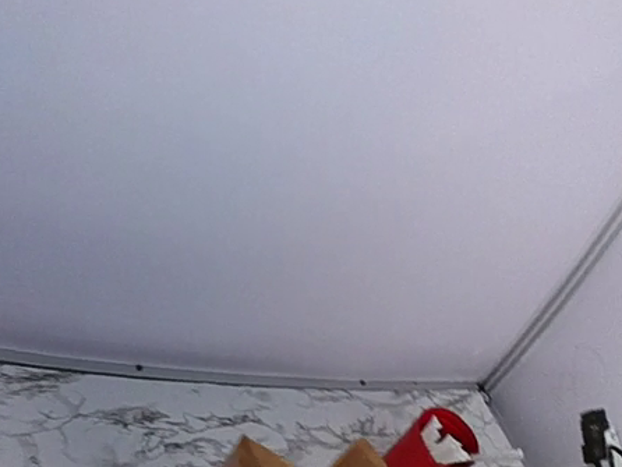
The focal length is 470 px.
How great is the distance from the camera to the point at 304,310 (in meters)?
0.714

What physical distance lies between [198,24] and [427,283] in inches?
20.87

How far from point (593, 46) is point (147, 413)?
0.837 metres

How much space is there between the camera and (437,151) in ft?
2.017

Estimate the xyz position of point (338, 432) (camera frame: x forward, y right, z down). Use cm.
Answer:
(70.8, 4.4, 31.9)

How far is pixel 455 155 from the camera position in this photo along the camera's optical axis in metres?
0.625

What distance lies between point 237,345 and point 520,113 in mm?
549

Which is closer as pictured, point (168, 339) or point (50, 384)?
point (50, 384)

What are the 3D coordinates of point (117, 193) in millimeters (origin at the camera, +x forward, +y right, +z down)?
(522, -226, -50)

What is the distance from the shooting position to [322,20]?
18.73 inches

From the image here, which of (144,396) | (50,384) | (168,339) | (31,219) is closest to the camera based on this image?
(31,219)

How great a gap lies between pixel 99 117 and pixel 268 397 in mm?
489

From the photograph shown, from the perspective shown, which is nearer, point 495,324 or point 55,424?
point 55,424

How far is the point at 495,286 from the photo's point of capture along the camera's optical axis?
2.679ft

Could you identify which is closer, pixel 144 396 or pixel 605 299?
pixel 144 396

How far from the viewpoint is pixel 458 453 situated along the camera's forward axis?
0.480m

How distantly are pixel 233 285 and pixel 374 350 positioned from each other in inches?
12.28

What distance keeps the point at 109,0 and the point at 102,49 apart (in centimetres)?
5.2

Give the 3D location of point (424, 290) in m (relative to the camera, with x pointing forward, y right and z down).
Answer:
(0.766, 0.189, 0.094)

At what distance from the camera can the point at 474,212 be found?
2.287 feet

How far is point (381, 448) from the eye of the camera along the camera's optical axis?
0.713 metres

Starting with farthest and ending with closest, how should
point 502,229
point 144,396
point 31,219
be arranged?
point 502,229 → point 144,396 → point 31,219

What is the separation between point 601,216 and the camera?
0.800 metres
